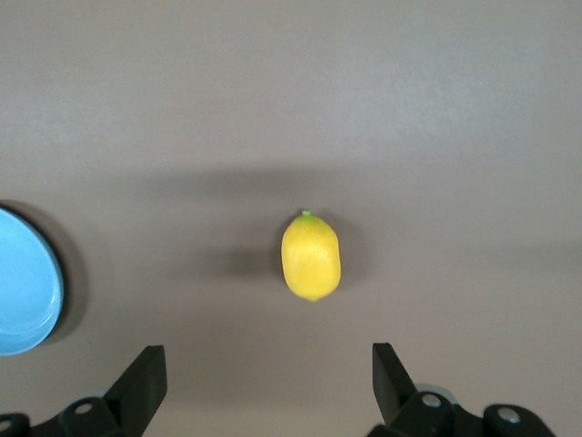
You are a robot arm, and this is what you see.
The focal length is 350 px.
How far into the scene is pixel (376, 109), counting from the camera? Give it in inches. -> About 13.8 in
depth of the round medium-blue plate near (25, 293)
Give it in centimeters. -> About 43.8 cm
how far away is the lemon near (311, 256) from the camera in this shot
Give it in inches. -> About 13.2 in
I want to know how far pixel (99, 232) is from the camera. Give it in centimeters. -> About 41.6 cm
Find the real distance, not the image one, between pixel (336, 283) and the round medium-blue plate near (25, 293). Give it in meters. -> About 0.391 m
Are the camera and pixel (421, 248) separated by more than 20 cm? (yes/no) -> Yes
